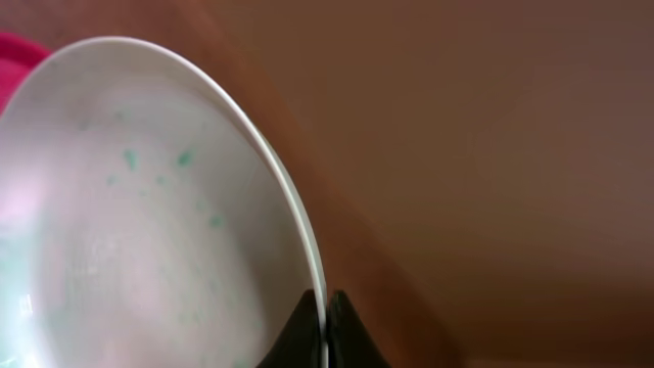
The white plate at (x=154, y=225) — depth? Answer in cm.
That's 11.4 centimetres.
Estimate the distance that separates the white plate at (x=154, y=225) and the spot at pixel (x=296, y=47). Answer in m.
0.376 metres
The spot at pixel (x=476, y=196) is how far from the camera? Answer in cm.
About 49.7 centimetres from the camera.
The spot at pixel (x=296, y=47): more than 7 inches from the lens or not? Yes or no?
yes
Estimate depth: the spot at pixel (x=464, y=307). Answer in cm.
It's about 67.5 centimetres away.
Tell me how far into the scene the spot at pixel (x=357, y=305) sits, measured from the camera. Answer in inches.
21.7 inches.
